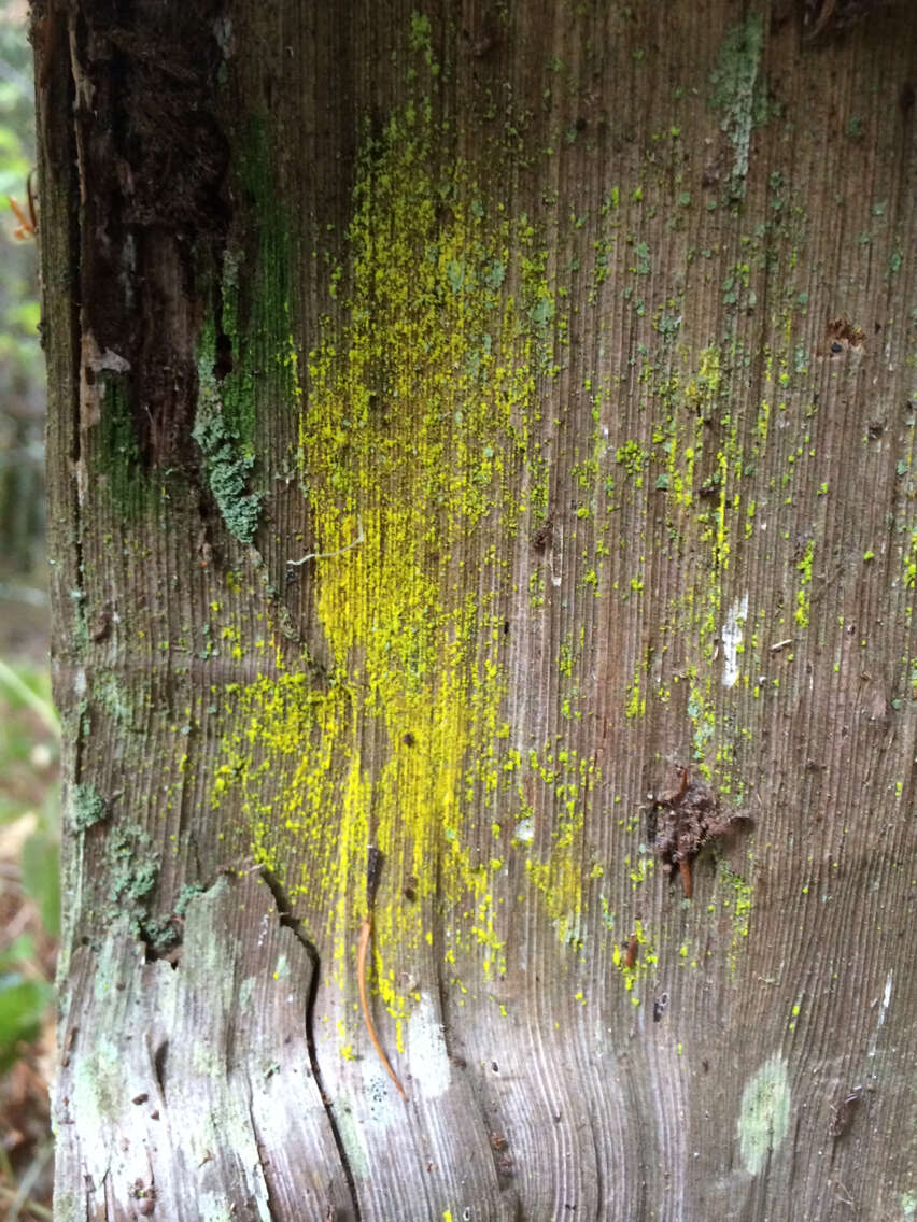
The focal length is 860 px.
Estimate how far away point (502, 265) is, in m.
0.132
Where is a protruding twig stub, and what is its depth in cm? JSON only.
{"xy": [689, 824], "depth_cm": 14.0}
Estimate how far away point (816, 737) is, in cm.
13.6
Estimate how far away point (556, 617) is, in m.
0.139
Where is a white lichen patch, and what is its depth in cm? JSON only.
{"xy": [764, 1113], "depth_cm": 14.2}
